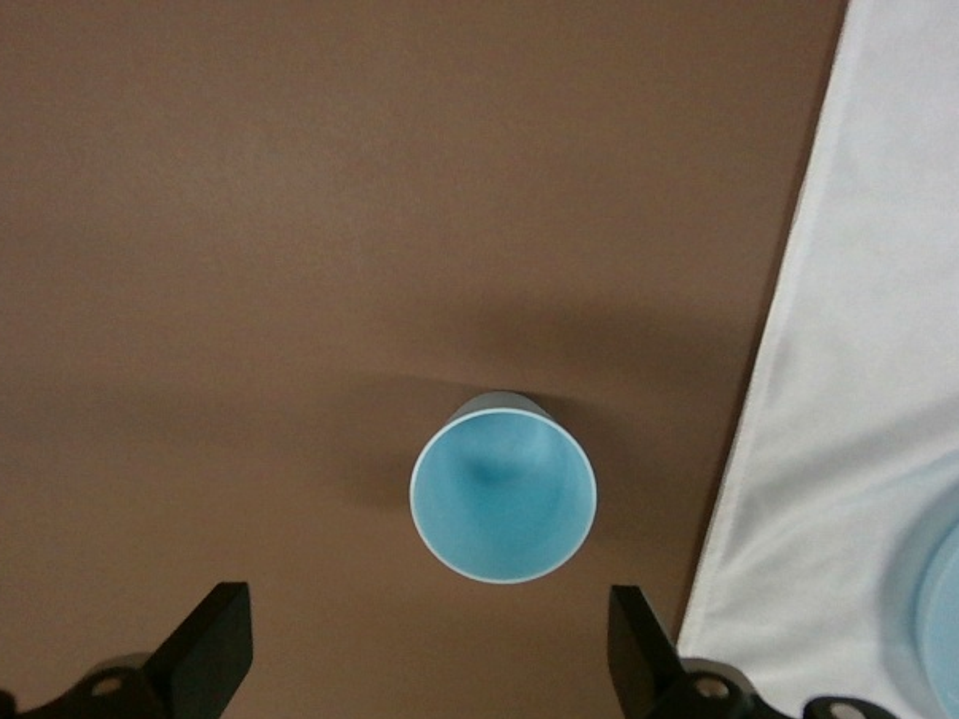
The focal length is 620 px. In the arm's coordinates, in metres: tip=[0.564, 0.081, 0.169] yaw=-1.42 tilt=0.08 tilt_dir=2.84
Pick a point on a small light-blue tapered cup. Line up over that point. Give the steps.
Small light-blue tapered cup: at (503, 485)
Spot straight below the gripper: (459, 454)
Offset right in the picture ~ 0.023 m
Offset up in the picture ~ -0.018 m
Picture right, in the arm's axes = (cos(yaw), sin(yaw)) = (cos(-1.42), sin(-1.42)) = (0.150, -0.989)
Picture up, in the arm's axes = (-sin(yaw), cos(yaw)) = (0.989, 0.150)
Move = offset right * picture right + offset up * picture up = 0.023 * (0.150, -0.989) + (-0.018) * (0.989, 0.150) = (-0.014, -0.025) m
Goal = tip + move = (0.564, 0.081) + (-0.014, -0.025) = (0.550, 0.056) m
Distance to move = sqrt((-0.014)**2 + (-0.025)**2) = 0.029 m
Already lined up (within 0.02 m)? 0.029 >= 0.02, so no
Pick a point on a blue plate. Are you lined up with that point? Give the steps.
Blue plate: at (945, 592)
Spot straight below the gripper: (459, 454)
Offset right in the picture ~ 0.267 m
Offset up in the picture ~ -0.081 m
Picture right, in the arm's axes = (cos(yaw), sin(yaw)) = (cos(-1.42), sin(-1.42)) = (0.150, -0.989)
Picture up, in the arm's axes = (-sin(yaw), cos(yaw)) = (0.989, 0.150)
Move = offset right * picture right + offset up * picture up = 0.267 * (0.150, -0.989) + (-0.081) * (0.989, 0.150) = (-0.040, -0.276) m
Goal = tip + move = (0.564, 0.081) + (-0.040, -0.276) = (0.524, -0.195) m
Distance to move = sqrt((-0.040)**2 + (-0.276)**2) = 0.279 m
Lined up (within 0.02 m)? 0.279 >= 0.02, so no
